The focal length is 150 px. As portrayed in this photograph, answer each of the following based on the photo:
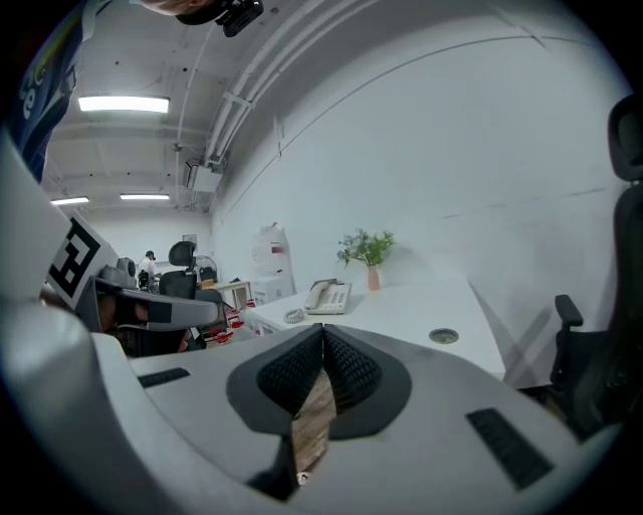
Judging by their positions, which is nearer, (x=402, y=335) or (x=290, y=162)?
(x=402, y=335)

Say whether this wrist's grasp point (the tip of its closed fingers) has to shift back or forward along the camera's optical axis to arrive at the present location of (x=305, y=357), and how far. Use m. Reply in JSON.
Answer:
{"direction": "back", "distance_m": 0.024}

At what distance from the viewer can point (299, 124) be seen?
1250mm

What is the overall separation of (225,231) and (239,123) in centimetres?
238.8

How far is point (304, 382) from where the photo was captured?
3.12 inches

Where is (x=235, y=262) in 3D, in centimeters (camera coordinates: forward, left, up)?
(276.2, 169.7, -19.5)

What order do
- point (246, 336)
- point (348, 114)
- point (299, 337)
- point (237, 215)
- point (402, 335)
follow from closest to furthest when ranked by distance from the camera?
point (299, 337), point (402, 335), point (348, 114), point (246, 336), point (237, 215)

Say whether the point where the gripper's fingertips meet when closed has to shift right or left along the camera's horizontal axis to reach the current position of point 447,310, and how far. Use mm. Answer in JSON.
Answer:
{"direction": "right", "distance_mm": 390}

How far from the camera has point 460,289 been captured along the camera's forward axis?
0.486m

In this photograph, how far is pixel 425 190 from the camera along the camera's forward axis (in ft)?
2.121

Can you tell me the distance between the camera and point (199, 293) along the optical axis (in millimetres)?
1431

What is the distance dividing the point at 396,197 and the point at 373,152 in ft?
1.095

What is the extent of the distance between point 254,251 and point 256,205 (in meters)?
0.881

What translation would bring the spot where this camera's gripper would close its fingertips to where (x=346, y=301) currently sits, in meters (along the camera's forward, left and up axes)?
(0.457, -0.101, -0.136)

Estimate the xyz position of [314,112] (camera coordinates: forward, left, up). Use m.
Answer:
(1.106, 0.061, 1.291)

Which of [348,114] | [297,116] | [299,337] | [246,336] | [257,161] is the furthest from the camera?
[257,161]

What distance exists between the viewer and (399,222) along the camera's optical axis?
758 mm

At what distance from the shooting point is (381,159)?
78.3 centimetres

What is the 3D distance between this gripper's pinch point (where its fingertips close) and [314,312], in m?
0.474

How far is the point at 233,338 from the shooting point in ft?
3.239

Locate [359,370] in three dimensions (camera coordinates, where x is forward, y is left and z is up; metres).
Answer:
(0.068, -0.020, -0.064)

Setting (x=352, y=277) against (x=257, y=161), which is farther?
(x=257, y=161)

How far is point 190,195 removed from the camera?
11.804 ft

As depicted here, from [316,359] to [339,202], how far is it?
1024mm

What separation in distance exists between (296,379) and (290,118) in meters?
2.050

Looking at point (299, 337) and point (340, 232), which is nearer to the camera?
point (299, 337)

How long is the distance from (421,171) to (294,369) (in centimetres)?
91.6
